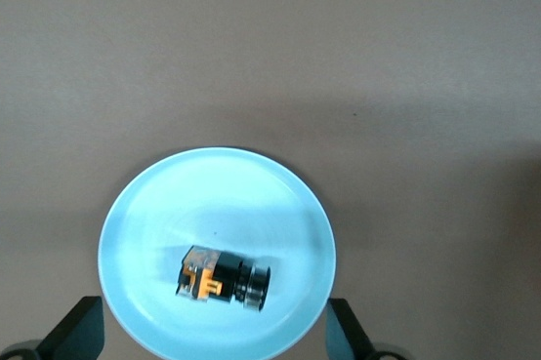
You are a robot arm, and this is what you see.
[INFO] the plate at [215, 195] height off gripper centerline, wrist view: Up 35 millimeters.
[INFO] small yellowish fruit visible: N.
[INFO] switch (x, y): [223, 281]
